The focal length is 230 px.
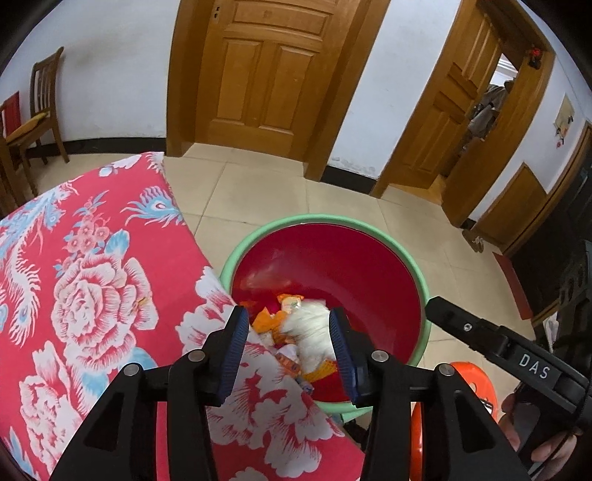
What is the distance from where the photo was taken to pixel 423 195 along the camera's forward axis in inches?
68.18

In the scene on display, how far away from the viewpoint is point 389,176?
1301 mm

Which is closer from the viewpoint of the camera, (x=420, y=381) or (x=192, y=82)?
(x=420, y=381)

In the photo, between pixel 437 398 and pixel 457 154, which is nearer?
pixel 437 398

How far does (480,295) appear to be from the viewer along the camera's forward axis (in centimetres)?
114.7

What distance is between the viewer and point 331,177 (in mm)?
1338

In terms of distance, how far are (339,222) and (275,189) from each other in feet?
3.164

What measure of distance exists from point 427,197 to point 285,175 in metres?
1.316

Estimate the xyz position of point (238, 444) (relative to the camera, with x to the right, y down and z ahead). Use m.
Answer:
(-0.035, 0.128, 0.110)

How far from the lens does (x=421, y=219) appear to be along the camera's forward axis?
1465 mm

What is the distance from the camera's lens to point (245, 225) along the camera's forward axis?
100.1 centimetres

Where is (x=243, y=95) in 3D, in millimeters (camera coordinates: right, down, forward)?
(-286, -948, 1113)

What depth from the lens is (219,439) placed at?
0.109 meters

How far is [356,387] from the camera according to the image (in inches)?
2.64

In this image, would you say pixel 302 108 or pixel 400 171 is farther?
pixel 400 171

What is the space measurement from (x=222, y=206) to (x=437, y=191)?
6.710 feet

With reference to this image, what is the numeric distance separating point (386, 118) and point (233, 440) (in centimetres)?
136.9
